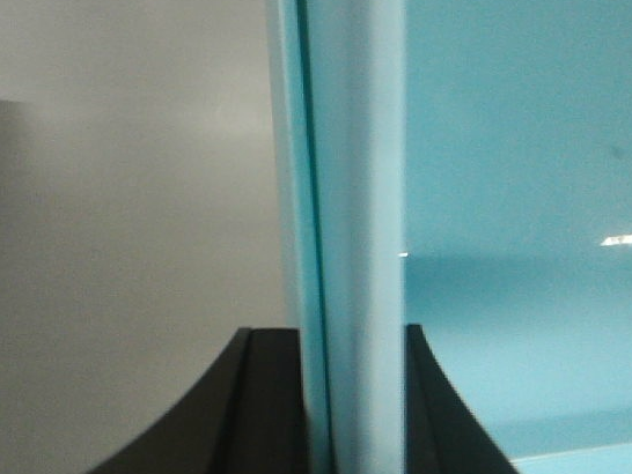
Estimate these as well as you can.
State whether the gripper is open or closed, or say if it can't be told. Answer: Can't tell from this view
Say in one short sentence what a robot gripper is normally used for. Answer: It is used for grasping and holding objects.
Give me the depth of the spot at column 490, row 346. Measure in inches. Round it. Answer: 8 in
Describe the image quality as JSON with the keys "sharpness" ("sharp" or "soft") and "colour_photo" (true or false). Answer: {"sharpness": "soft", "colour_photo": true}
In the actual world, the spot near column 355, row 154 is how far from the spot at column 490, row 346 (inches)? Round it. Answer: 6 in
